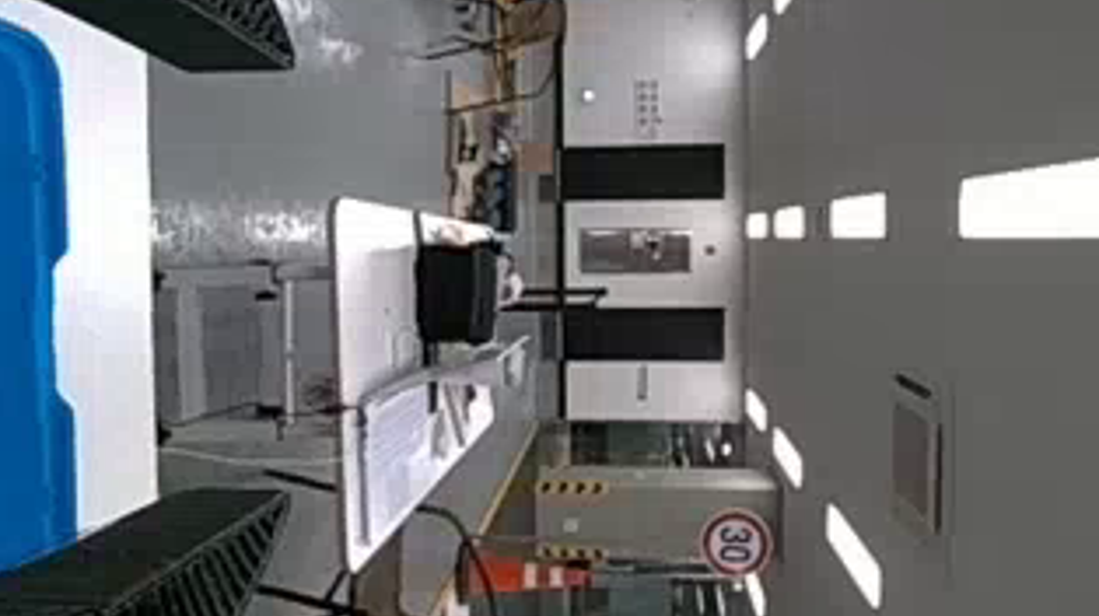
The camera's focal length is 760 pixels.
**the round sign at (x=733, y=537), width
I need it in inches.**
approximately 17.6 inches

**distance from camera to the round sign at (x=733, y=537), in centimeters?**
approximately 509.9 centimeters

